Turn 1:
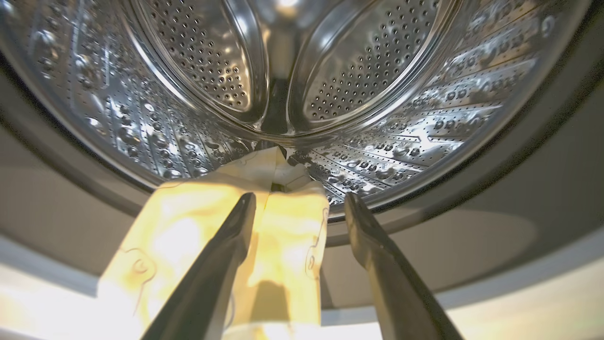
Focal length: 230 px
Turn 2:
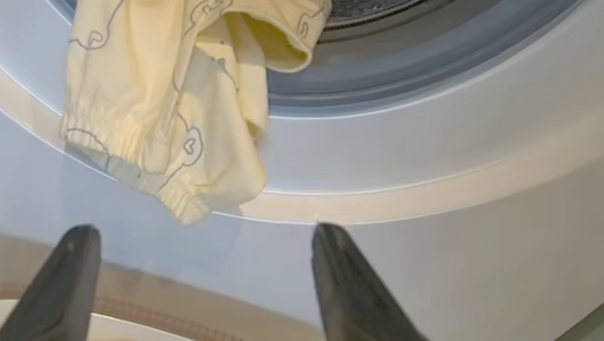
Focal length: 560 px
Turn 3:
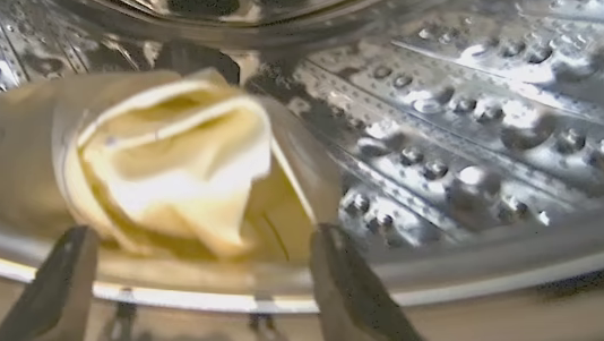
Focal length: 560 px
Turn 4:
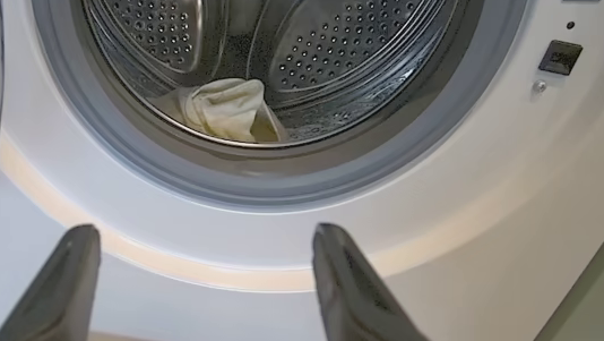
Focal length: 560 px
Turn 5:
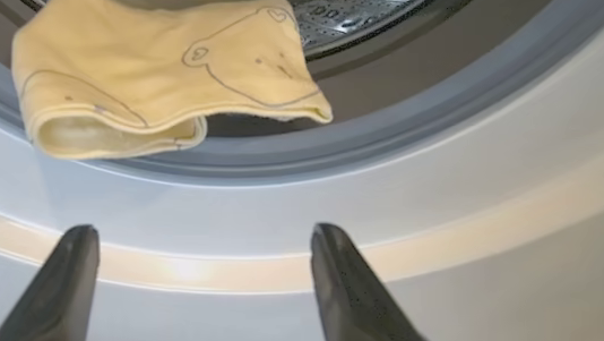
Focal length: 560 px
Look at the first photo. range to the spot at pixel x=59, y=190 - 13.2cm.
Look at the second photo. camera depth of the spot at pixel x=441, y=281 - 40.5cm.
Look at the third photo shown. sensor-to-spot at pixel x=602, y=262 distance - 15.1cm.
